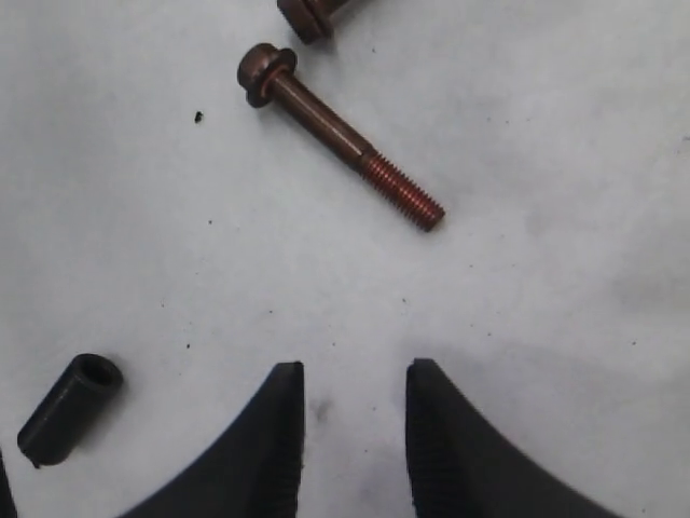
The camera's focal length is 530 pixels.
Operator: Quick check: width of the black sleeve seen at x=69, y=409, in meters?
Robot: 0.018 m
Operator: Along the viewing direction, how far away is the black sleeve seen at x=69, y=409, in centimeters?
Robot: 17.1 cm
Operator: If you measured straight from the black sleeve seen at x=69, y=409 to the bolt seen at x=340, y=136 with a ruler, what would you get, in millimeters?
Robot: 123 mm
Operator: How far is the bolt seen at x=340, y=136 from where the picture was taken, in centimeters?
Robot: 15.5 cm
